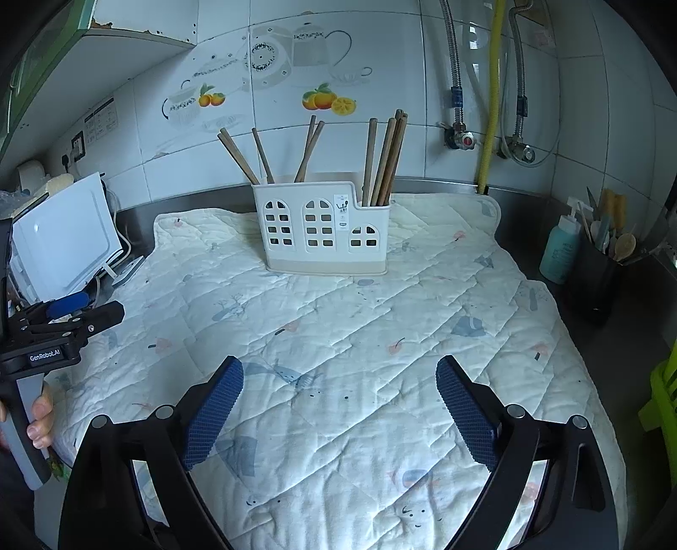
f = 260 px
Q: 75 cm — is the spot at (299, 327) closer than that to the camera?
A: Yes
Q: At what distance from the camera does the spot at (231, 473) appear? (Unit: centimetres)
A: Around 16 cm
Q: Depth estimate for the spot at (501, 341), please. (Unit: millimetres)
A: Around 257 mm
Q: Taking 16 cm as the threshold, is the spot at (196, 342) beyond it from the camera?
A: Yes
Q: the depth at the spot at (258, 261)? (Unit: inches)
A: Around 17 in
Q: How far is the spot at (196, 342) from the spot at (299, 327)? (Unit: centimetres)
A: Around 13 cm
